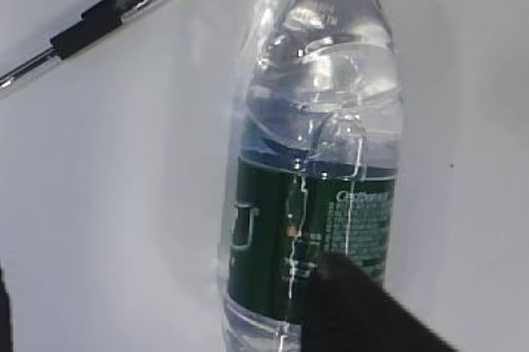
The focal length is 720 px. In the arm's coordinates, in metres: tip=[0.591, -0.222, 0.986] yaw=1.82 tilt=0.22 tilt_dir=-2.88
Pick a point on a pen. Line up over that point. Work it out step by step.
Pen: pixel (40, 56)
Where the gripper would land: (148, 92)
Offset right in the picture ≈ -0.045 m
Offset up in the picture ≈ 0.015 m
Picture right, in the arm's axes = (cos(yaw), sin(yaw)) = (cos(1.82), sin(1.82)) = (-0.247, 0.969)
Picture up, in the arm's axes = (-sin(yaw), cos(yaw)) = (-0.969, -0.247)
Move = offset right × picture right + offset up × picture up = -0.045 × (-0.247, 0.969) + 0.015 × (-0.969, -0.247) = (-0.003, -0.047) m
New position = tip + move = (0.591, -0.222) + (-0.003, -0.047) = (0.588, -0.269) m
Distance to move = √((-0.003)² + (-0.047)²) = 0.047 m
Already lined up (within 0.02 m)? 0.047 ≥ 0.02, so no
